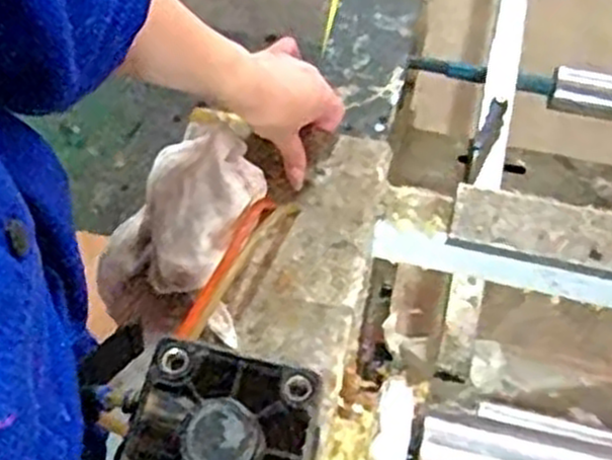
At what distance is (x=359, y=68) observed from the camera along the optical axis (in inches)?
45.08

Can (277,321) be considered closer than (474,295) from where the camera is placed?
Yes

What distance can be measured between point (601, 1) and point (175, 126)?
47.91 inches

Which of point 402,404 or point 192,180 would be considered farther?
point 402,404

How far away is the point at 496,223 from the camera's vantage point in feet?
2.251

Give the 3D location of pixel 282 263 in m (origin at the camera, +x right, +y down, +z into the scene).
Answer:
(-0.019, 0.027, 0.657)

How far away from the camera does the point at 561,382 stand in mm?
1170

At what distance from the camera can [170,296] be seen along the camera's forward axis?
0.644 metres

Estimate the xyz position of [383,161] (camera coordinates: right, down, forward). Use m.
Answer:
(0.068, -0.060, 0.711)

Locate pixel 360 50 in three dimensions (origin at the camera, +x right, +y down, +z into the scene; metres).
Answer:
(0.077, -0.254, 1.152)

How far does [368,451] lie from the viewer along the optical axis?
0.744m

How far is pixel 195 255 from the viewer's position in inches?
23.62

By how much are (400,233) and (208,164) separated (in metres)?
0.214

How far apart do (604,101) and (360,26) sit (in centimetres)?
36.3

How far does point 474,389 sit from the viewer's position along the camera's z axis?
1.143 m

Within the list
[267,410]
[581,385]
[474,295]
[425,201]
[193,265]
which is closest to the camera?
[267,410]

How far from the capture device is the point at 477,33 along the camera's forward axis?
2418 mm

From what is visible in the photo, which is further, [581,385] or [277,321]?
[581,385]

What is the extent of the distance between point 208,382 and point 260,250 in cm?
22.3

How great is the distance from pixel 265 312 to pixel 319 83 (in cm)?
18.7

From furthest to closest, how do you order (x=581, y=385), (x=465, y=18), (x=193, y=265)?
(x=465, y=18) > (x=581, y=385) > (x=193, y=265)

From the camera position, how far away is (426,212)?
73.0cm

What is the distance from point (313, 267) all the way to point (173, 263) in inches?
4.61
